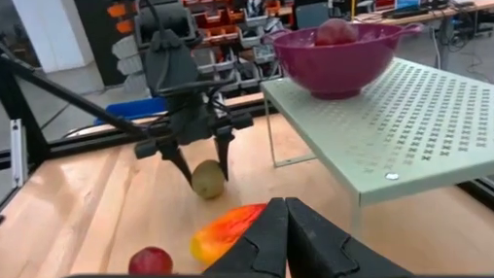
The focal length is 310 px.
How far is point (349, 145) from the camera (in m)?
0.281
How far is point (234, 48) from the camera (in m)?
2.370
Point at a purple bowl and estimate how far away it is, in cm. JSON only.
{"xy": [332, 70], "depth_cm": 33.7}
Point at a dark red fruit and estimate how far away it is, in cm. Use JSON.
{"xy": [150, 261], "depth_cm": 34.5}
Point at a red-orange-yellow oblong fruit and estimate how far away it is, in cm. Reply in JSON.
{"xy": [215, 238], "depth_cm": 36.1}
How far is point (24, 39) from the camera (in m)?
4.726
